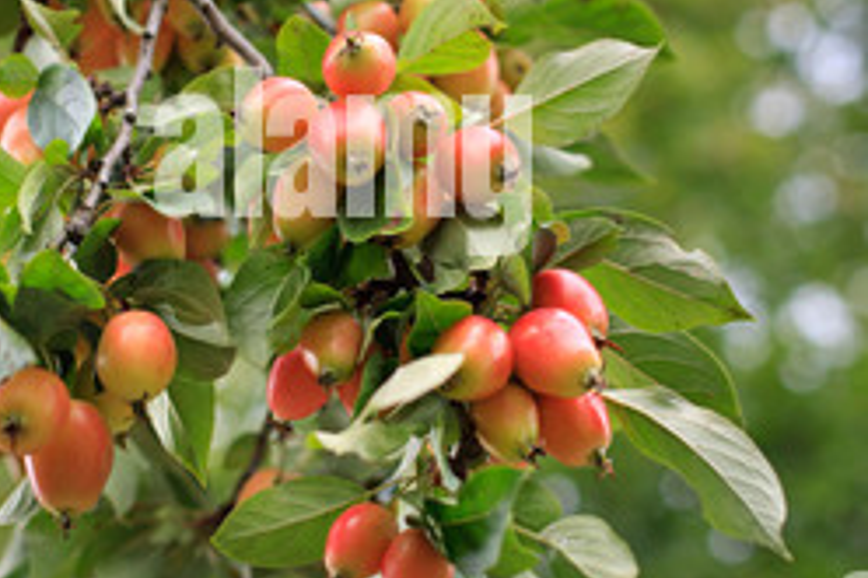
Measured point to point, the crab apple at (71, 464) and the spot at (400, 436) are 4 in apart.
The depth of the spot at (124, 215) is 23 in.
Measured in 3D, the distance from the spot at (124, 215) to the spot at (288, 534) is 4 in.
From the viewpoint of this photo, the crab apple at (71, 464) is 22 in away.
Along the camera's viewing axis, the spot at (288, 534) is 23 in out.
